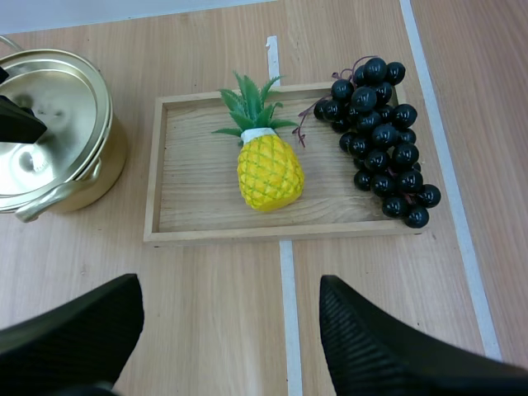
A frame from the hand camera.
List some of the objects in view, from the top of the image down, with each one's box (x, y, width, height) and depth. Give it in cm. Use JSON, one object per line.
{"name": "gold metal pot", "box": [0, 36, 127, 186], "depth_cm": 27.8}
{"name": "black grape bunch", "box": [314, 57, 127, 172], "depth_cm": 27.1}
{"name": "yellow toy pineapple", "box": [213, 73, 91, 138], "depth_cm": 26.2}
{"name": "wooden tray", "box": [144, 82, 279, 163], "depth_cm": 32.6}

